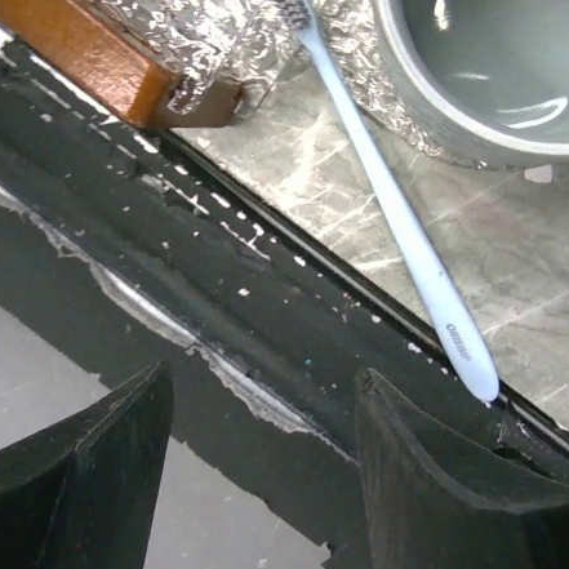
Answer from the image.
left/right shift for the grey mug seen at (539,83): 9.5 cm to the right.
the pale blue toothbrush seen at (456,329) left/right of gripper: Right.
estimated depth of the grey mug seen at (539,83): 19.4 cm.
